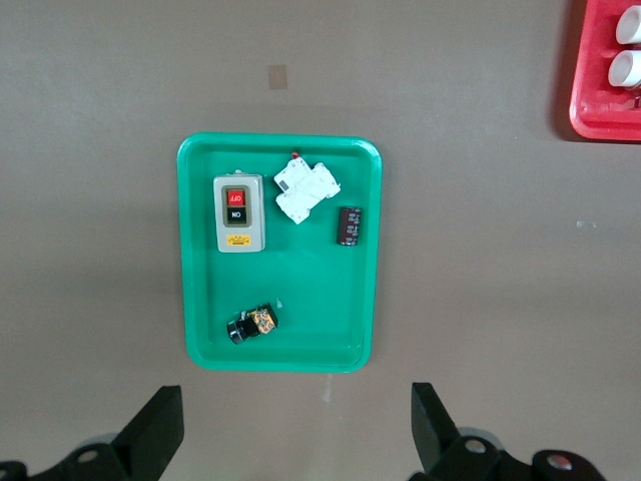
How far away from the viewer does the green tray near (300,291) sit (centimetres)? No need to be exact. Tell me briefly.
The green tray near (300,291) sits 56cm from the camera.

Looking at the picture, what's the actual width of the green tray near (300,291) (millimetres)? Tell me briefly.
The width of the green tray near (300,291) is 263mm.

